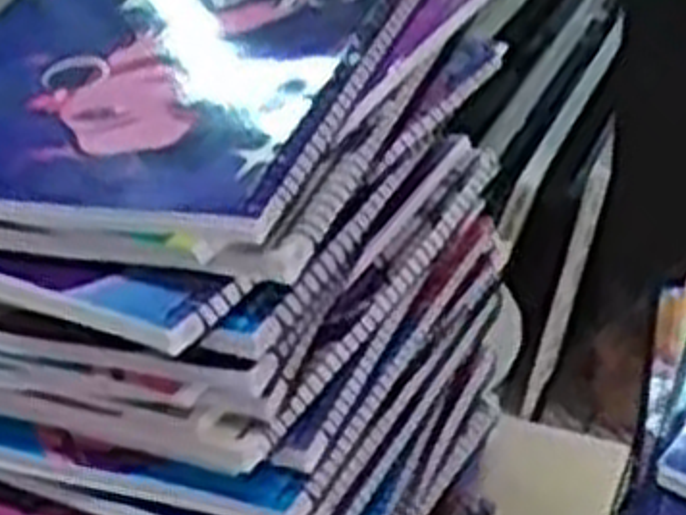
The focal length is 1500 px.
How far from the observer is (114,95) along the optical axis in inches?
19.16

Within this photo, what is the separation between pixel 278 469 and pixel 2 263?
10.5 cm

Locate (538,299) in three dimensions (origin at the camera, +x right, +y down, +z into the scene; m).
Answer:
(0.372, 0.082, 2.914)

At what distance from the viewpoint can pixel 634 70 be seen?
2386 mm

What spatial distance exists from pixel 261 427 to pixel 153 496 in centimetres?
4.7

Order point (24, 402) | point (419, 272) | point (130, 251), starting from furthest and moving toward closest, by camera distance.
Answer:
1. point (419, 272)
2. point (24, 402)
3. point (130, 251)

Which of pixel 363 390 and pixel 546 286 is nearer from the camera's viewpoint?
pixel 363 390

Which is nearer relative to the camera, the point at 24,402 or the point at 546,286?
the point at 24,402

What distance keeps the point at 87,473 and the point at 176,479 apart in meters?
0.034

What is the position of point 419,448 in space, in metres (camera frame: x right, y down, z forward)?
(0.028, 0.071, 0.563)

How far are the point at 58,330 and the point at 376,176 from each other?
0.376 ft

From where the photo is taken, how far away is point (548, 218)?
112.66 inches

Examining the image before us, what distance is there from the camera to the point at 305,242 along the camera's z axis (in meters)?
0.429

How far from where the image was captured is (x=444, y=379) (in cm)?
59.0

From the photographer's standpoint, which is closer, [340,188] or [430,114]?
[340,188]

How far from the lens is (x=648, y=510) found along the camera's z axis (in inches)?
22.39

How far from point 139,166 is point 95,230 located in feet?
0.132

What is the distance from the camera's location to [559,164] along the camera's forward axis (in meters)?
2.868

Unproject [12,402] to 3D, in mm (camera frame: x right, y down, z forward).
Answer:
(-106, 46, 473)

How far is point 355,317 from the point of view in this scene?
0.497 metres

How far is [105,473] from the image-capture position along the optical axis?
473 millimetres

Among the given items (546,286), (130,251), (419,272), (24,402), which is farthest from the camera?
(546,286)

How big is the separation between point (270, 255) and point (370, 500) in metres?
0.131
